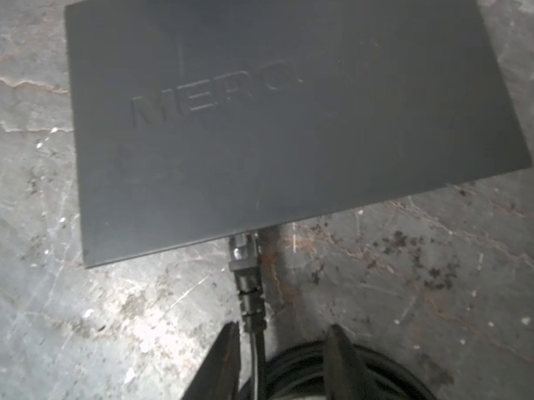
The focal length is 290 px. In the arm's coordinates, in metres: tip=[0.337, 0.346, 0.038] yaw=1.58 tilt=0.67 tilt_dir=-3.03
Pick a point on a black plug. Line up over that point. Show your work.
Black plug: pixel (245, 256)
Going straight down, the gripper lands at: (284, 314)
Offset right in the picture ≈ -0.013 m
Offset up in the picture ≈ 0.022 m
Picture right, in the arm's axes = (cos(yaw), sin(yaw)) = (cos(1.58), sin(1.58)) = (-0.009, 1.000)
Picture up, in the arm's axes = (-sin(yaw), cos(yaw)) = (-1.000, -0.009)
Move = offset right × picture right + offset up × picture up = -0.013 × (-0.009, 1.000) + 0.022 × (-1.000, -0.009) = (-0.022, -0.013) m
Goal = tip + move = (0.337, 0.346) + (-0.022, -0.013) = (0.315, 0.333) m
Distance to move = √((-0.022)² + (-0.013)²) = 0.026 m
Lined up before the move (within 0.02 m)? 0.026 ≥ 0.02, so no
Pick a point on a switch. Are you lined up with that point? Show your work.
Switch: pixel (289, 88)
Going straight down, the gripper lands at: (284, 314)
Offset right in the picture ≈ 0.005 m
Offset up in the picture ≈ 0.083 m
Picture right, in the arm's axes = (cos(yaw), sin(yaw)) = (cos(1.58), sin(1.58)) = (-0.009, 1.000)
Picture up, in the arm's axes = (-sin(yaw), cos(yaw)) = (-1.000, -0.009)
Move = offset right × picture right + offset up × picture up = 0.005 × (-0.009, 1.000) + 0.083 × (-1.000, -0.009) = (-0.083, 0.004) m
Goal = tip + move = (0.337, 0.346) + (-0.083, 0.004) = (0.254, 0.350) m
Distance to move = √((-0.083)² + 0.004²) = 0.083 m
Lined up (within 0.02 m)? 0.083 ≥ 0.02, so no
